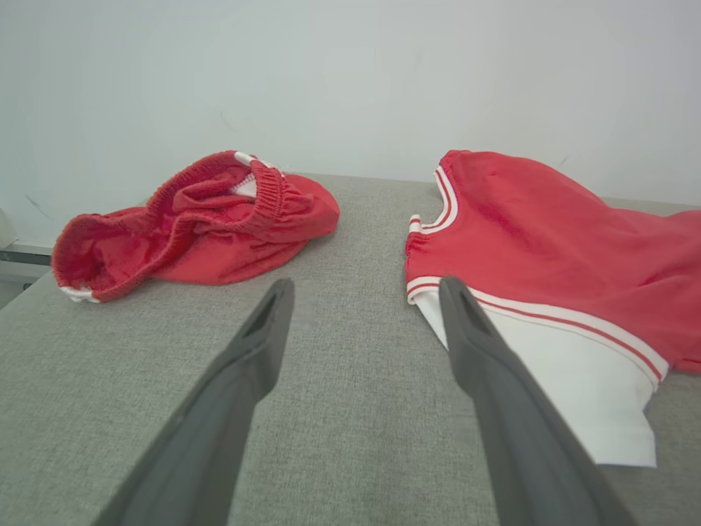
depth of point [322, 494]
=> Depth: 16.3 centimetres.
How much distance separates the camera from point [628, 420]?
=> 16.4 centimetres.
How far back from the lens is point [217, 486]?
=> It's about 6.3 centimetres away.
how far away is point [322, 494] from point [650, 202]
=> Somewhere around 52.0 centimetres.
